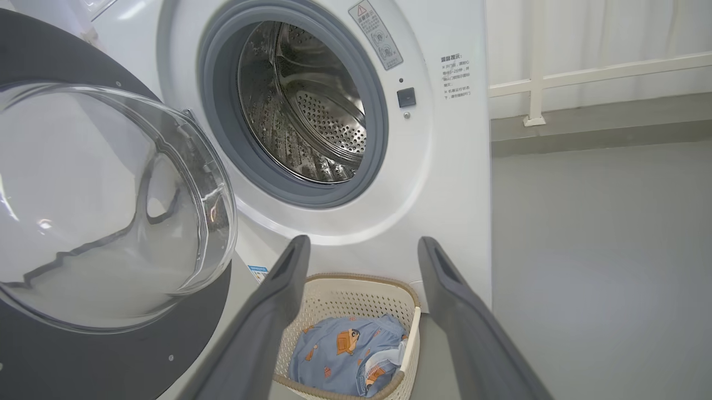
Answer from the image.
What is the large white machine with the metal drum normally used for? It is normally used for washing clothes.
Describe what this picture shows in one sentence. Two dark gripper fingers point toward a white front-loading washing machine with its round door open, and a pale basket holding blue patterned fabric sits on the grey floor in front of it.
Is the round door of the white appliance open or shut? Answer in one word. Open
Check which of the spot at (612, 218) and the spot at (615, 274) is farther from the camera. The spot at (612, 218).
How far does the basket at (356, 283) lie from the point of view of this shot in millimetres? 579 mm.
